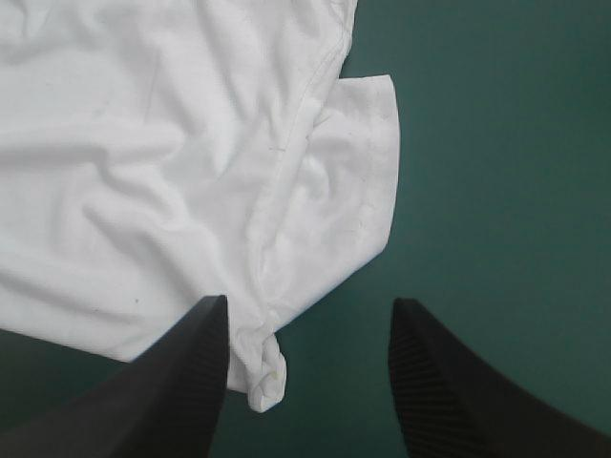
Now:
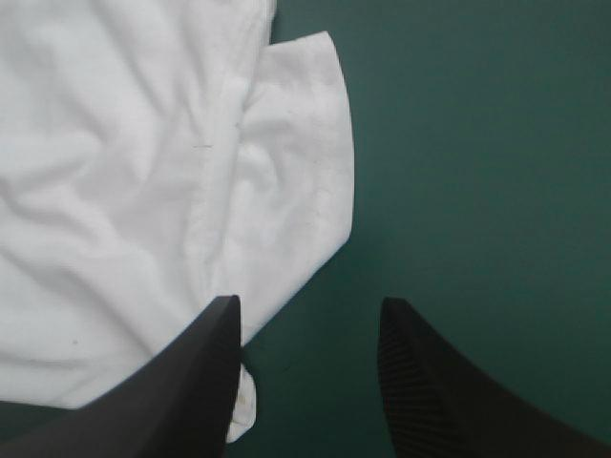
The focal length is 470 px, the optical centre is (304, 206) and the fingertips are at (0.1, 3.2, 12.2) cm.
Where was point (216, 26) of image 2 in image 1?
[303, 54]
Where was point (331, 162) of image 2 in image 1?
[378, 182]
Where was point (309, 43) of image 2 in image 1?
[373, 82]
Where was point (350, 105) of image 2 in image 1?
[401, 138]
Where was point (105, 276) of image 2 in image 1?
[174, 247]
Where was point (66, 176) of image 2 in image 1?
[155, 158]
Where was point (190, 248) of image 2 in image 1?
[252, 233]
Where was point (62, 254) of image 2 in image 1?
[140, 222]
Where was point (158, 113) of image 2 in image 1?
[240, 117]
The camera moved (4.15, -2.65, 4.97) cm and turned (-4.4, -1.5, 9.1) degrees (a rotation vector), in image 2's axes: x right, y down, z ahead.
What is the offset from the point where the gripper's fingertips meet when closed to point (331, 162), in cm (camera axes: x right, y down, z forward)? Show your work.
Match in image 1: (378, 182)
Lens distortion: small
Without the rotation = (378, 182) rotated by (4.4, 1.5, -9.1) degrees = (384, 133)
Disparity in x = 384 - 331 = 53 px
Pixels from centre = 384 - 304 = 80 px
Depth = (focal length · move right - pixels from centre · move ahead) / disparity = (470 · 4.15 - 80 · 4.97) / 53 = (1950.5 - 397.6) / 53 = 1552.9 / 53 = 29.3 cm
Right of the camera = (x - centre x) · depth / focal length = (331 - 304) · 29.3 / 470 = 1.7 cm
Down from the camera = (y - centre y) · depth / focal length = (162 - 206) · 29.3 / 470 = -2.7 cm
Offset = (right, down, depth) - fingertips = (1.7, -2.7, 29.3) - (0.1, 3.2, 12.2) = (1.6, -5.9, 17.1) cm
Between the fingers? no
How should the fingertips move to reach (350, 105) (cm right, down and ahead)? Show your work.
Match in image 1: (401, 138)
Lens distortion: small
Without the rotation = (401, 138) rotated by (4.4, 1.5, -9.1) degrees = (400, 84)
Disparity in x = 400 - 350 = 50 px
Pixels from centre = 400 - 304 = 96 px
Depth = (focal length · move right - pixels from centre · move ahead) / disparity = (470 · 4.15 - 96 · 4.97) / 50 = (1950.5 - 477.12) / 50 = 1473.38 / 50 = 29.5 cm
Right of the camera = (x - centre x) · depth / focal length = (350 - 304) · 29.5 / 470 = 2.9 cm
Down from the camera = (y - centre y) · depth / focal length = (105 - 206) · 29.5 / 470 = -6.3 cm
Offset = (right, down, depth) - fingertips = (2.9, -6.3, 29.5) - (0.1, 3.2, 12.2) = (2.8, -9.5, 17.3) cm
Between the fingers? no
